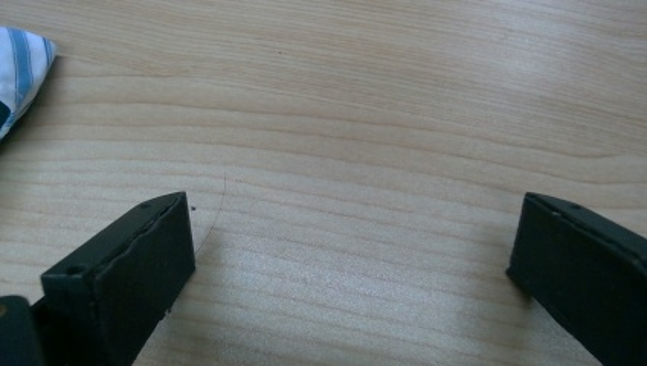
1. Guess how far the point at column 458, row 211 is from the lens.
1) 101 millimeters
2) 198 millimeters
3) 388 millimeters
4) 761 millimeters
1
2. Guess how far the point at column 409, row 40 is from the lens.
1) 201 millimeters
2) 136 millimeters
2
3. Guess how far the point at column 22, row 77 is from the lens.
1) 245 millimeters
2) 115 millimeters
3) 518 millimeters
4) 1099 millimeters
2
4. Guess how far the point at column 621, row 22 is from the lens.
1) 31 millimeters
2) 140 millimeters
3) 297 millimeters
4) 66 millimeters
2
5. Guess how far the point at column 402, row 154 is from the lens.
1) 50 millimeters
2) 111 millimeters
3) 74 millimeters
2
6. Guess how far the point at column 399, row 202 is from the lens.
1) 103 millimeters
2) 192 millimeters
1
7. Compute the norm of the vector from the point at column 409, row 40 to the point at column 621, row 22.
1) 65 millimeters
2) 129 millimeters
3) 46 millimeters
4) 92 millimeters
4
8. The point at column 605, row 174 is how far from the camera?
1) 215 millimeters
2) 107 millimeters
2
